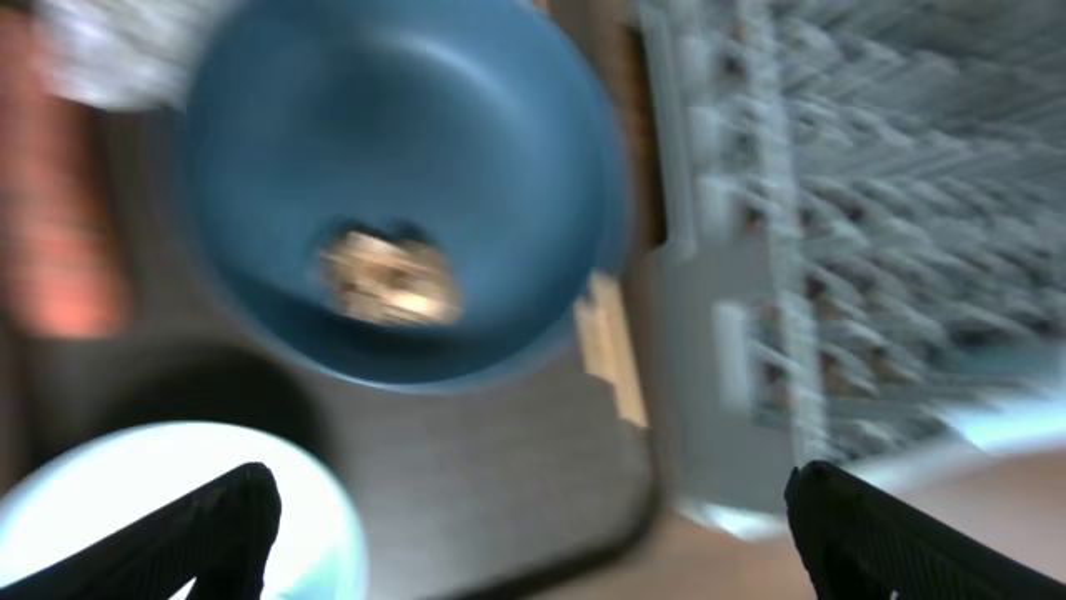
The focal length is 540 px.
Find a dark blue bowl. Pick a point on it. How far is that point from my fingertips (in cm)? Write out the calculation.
Where the fingertips would meet: at (531, 491), depth: about 9.5 cm
Dark blue bowl: at (390, 114), depth: about 28.1 cm
Ahead = object depth - fingertip depth = 28.1 - 9.5 = 18.6 cm
Right of the fingertips: about -7.6 cm
Down from the fingertips: about -13.1 cm
Total distance = sqrt(ahead^2 + right^2 + down^2) = sqrt(18.6^2 + (-7.6)^2 + (-13.1)^2) = 24.0 cm
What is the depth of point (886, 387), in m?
0.402
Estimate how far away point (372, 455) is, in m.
0.265
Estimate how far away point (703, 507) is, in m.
0.314
